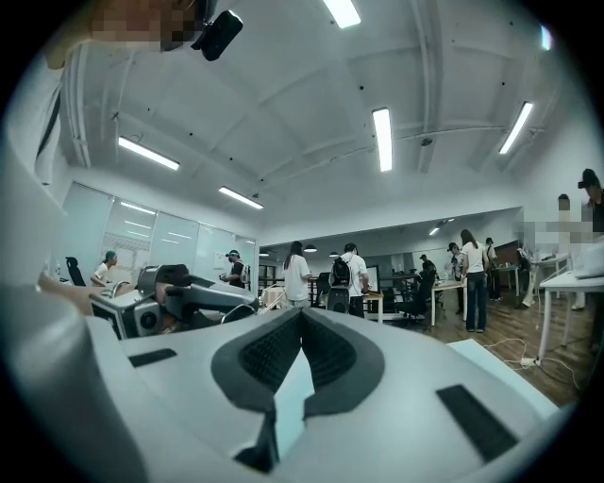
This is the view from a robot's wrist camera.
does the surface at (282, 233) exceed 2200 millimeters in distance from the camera Yep.
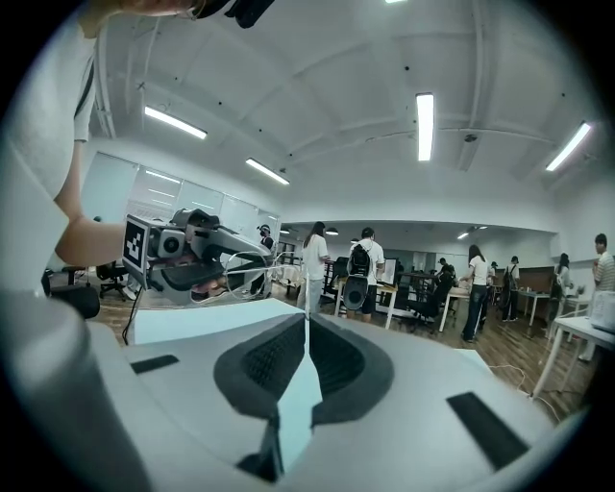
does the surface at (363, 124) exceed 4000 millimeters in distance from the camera Nope.
